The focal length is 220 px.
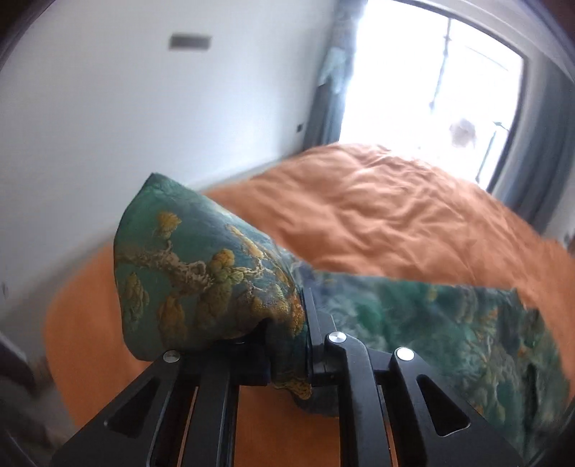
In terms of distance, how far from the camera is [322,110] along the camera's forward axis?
1.966 m

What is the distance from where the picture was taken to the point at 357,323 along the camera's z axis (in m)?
0.193

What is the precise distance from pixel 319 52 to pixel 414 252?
6.943 ft

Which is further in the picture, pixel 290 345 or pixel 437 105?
pixel 437 105

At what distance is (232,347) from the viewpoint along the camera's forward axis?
7.2cm

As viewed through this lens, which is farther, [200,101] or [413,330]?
[200,101]

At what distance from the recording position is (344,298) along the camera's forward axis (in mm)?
216

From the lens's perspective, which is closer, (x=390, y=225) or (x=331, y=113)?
(x=390, y=225)

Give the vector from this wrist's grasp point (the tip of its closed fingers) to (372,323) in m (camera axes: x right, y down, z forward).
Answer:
(0.086, 0.049, 0.066)

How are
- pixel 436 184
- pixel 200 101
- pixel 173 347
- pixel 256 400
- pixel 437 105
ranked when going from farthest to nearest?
pixel 437 105 > pixel 200 101 > pixel 436 184 > pixel 256 400 > pixel 173 347

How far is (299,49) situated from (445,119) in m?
1.777

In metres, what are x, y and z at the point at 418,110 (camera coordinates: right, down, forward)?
(1.501, -1.449, 1.868)

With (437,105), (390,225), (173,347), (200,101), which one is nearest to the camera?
(173,347)

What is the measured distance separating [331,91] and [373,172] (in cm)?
169.4

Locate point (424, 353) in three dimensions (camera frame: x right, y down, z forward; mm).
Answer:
(150, 125, 182)

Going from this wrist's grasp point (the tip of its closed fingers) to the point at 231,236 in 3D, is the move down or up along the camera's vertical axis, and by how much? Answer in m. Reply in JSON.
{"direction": "up", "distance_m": 0.035}

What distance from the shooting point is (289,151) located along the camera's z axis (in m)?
2.057

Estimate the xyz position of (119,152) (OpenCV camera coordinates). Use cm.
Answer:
(-78.1, -40.7, 76.9)

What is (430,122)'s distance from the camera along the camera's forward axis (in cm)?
186.7

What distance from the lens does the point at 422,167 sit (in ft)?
2.751

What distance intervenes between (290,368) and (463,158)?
2905 millimetres

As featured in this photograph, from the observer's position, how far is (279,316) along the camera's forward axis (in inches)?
2.81

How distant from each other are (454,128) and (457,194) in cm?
194.8

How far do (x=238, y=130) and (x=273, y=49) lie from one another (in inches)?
26.86

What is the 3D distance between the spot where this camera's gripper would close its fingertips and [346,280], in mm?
126

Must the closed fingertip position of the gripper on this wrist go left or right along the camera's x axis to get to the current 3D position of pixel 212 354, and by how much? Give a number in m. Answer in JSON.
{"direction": "left", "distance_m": 0.025}

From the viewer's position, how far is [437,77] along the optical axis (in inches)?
59.65
